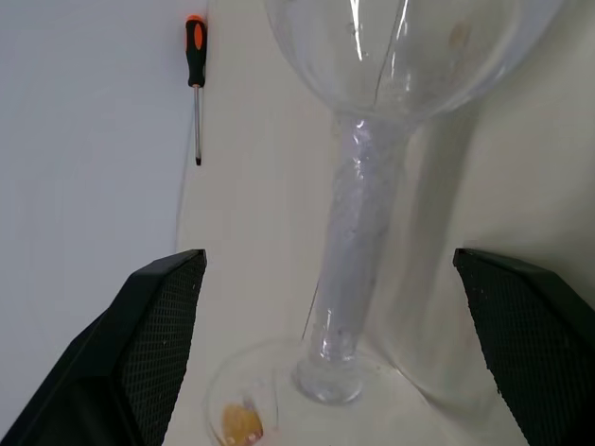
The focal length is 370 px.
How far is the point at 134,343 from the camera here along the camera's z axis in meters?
0.059

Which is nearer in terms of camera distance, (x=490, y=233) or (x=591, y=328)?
(x=591, y=328)

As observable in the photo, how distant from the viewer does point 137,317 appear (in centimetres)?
6.3

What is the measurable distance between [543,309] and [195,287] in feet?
0.241

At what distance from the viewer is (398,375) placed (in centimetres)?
12.8

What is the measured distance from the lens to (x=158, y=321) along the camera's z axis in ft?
0.223

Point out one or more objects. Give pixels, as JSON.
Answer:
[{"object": "wine glass", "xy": [358, 244]}]

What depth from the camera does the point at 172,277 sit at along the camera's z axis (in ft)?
0.250

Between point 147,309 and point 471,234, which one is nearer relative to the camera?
point 147,309

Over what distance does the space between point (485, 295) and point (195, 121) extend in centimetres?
48.6

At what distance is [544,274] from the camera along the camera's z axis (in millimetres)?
78

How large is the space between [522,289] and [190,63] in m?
0.485

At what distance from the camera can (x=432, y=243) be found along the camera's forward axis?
11.0cm

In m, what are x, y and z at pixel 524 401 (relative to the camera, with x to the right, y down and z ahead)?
(0.045, 0.036, 0.074)

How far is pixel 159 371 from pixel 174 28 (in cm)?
49.4

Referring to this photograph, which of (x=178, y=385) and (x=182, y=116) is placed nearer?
(x=178, y=385)

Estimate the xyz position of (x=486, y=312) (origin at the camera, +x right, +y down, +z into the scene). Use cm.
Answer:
(4.4, 2.1, 8.7)

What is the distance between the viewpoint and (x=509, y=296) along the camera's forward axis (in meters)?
0.078
